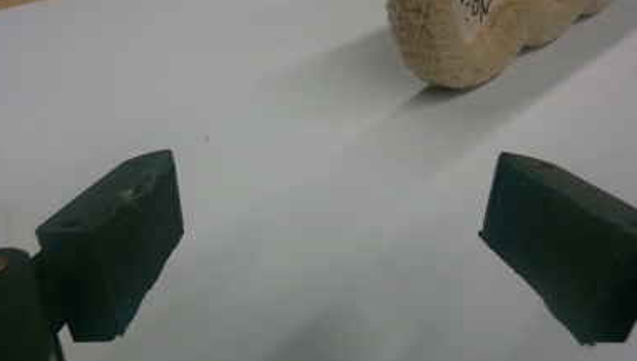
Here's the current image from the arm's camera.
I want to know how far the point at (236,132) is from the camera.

214 mm

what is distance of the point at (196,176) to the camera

189 mm

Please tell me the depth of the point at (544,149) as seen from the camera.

203 mm

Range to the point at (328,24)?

315 mm

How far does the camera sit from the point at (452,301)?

142 mm

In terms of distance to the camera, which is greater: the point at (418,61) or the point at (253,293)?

The point at (418,61)

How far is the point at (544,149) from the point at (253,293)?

173 mm

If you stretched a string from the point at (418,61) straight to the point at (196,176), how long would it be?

141 mm

